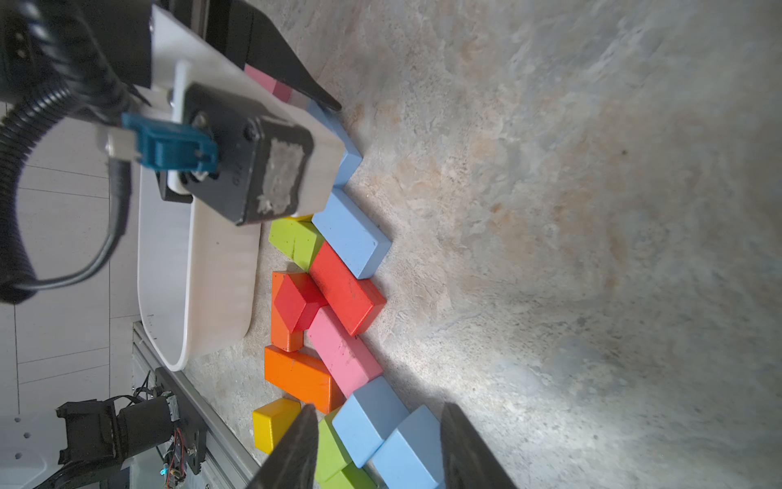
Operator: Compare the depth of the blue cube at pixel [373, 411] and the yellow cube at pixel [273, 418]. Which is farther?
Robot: the yellow cube
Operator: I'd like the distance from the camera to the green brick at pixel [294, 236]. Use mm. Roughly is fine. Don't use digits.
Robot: two hundred nineteen millimetres
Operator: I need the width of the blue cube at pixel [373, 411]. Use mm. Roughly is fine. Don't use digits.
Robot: thirty millimetres
